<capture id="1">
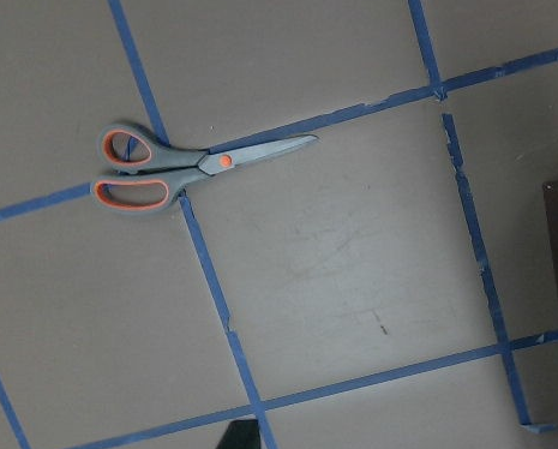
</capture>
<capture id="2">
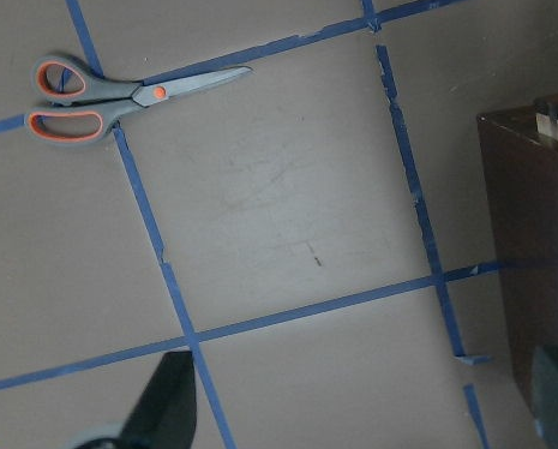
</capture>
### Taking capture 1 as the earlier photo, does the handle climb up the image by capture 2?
Yes.

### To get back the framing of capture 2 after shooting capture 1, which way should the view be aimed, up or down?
Down.

